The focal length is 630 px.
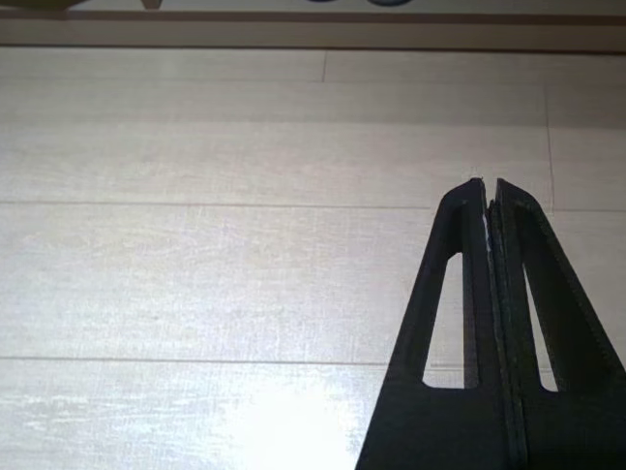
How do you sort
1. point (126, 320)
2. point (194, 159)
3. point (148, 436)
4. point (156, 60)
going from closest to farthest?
1. point (148, 436)
2. point (126, 320)
3. point (194, 159)
4. point (156, 60)

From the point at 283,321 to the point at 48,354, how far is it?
0.261 metres

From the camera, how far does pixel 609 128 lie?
0.776 meters

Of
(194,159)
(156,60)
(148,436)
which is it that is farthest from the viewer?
(156,60)

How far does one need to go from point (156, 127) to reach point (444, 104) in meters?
0.384

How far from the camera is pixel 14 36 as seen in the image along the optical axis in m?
0.953

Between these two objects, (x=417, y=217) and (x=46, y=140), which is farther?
(x=46, y=140)

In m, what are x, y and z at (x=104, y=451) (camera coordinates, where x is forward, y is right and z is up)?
(0.708, -0.211, -0.225)

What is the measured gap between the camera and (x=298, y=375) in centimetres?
70.7

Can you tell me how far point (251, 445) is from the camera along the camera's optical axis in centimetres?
68.4

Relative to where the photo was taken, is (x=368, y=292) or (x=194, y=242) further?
(x=194, y=242)

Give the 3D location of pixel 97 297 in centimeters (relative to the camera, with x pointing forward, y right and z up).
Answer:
(78.9, -24.4, -7.2)

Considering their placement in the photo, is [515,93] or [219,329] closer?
[219,329]

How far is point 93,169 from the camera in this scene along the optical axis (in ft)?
2.853

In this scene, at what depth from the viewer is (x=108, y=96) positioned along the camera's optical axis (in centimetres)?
91.6

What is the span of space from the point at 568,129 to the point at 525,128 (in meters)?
0.057

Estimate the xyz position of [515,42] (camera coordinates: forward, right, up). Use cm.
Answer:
(82.8, 27.8, 26.7)

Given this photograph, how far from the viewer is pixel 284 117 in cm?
86.0

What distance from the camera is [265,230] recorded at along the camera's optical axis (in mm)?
792

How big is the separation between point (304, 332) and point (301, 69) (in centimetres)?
37.8

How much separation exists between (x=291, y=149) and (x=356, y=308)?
23.6 centimetres

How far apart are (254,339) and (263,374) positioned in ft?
0.137

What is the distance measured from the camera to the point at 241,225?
2.629 ft
